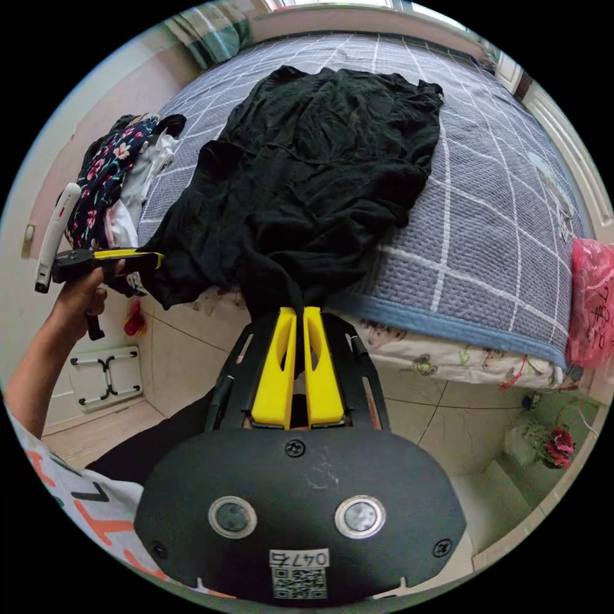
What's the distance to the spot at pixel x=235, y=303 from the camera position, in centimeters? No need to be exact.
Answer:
I'd say 25 centimeters.
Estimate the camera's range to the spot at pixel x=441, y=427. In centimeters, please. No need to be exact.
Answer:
It's 57 centimeters away.
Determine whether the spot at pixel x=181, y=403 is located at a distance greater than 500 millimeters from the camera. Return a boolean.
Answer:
true
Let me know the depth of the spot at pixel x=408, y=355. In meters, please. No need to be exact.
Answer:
0.20 meters, roughly.
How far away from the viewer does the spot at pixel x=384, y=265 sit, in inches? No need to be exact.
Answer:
The camera is 8 inches from the spot at pixel x=384, y=265.
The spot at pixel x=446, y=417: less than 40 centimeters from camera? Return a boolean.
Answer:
false
